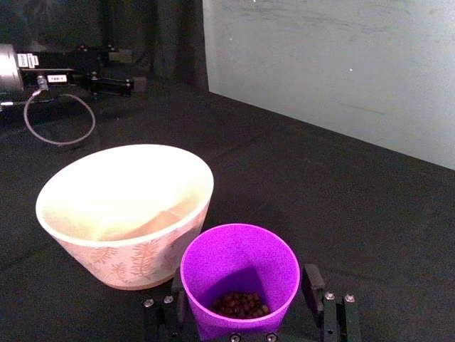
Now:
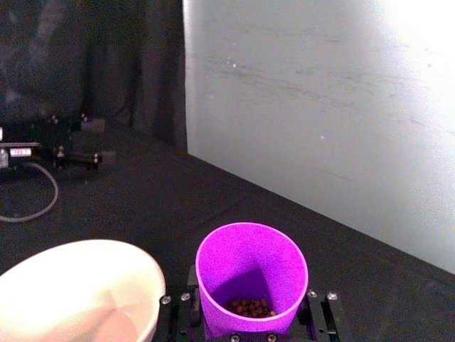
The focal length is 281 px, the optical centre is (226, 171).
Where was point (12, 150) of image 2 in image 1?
[49, 76]
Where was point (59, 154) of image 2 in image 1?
[93, 79]
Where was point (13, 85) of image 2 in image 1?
[35, 33]
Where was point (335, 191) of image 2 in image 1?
[364, 126]
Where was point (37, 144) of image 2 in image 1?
[71, 70]
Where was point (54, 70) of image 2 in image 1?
[72, 16]
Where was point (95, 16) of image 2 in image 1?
out of view
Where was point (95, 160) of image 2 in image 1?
[128, 84]
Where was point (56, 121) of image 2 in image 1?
[85, 50]
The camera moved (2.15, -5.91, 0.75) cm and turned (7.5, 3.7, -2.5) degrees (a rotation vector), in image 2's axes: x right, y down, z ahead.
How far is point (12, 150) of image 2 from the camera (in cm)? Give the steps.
Same point in image 1: (49, 76)
Lens distortion: small
Without the rotation = (49, 76) rotated by (-7.5, -3.7, 2.5) degrees = (33, 104)
Disparity in y = 104 - 150 = -46 px
Pixels from centre = 104 - 171 = -67 px
Depth = (focal length * move down - pixels from centre * move ahead) / disparity = (281 * (-5.91) - (-67) * 0.75) / (-46) = (-1660.71 - (-50.25)) / (-46) = -1610.46 / (-46) = 35.0 cm
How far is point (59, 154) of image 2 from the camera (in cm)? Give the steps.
Same point in image 1: (93, 79)
Lens distortion: small
Without the rotation = (93, 79) rotated by (-7.5, -3.7, 2.5) degrees = (79, 110)
Disparity in y = 110 - 154 = -44 px
Pixels from centre = 110 - 171 = -61 px
Depth = (focal length * move down - pixels from centre * move ahead) / disparity = (281 * (-5.91) - (-61) * 0.75) / (-44) = (-1660.71 - (-45.75)) / (-44) = -1614.96 / (-44) = 36.7 cm
